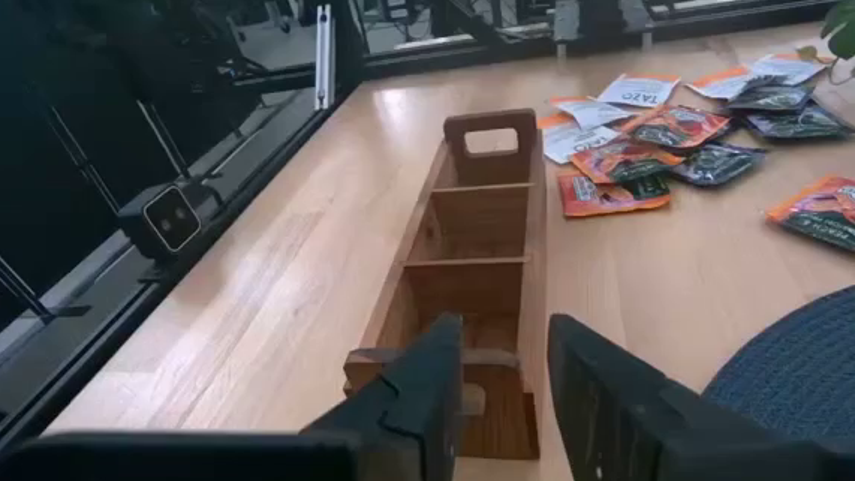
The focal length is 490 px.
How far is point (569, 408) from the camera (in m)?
0.089
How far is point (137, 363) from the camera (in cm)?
29.7
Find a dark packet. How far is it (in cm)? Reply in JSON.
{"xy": [771, 96], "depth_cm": 42.1}
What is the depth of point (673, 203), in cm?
33.8
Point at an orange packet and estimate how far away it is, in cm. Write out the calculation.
Pixel: (674, 126)
Edges: (627, 123), (724, 130)
Apparent size = √((724 − 627)² + (130 − 123)²) = 97 px
Actual size ≈ 7.9 cm
Depth = focal length × actual size ÷ apparent size = 490 × 7.9 ÷ 97 = 39.9 cm
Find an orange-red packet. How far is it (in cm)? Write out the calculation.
Pixel: (589, 198)
Edges: (560, 193), (668, 193)
Apparent size = 668 − 560 = 108 px
Actual size ≈ 7.6 cm
Depth = focal length × actual size ÷ apparent size = 490 × 7.6 ÷ 108 = 34.5 cm
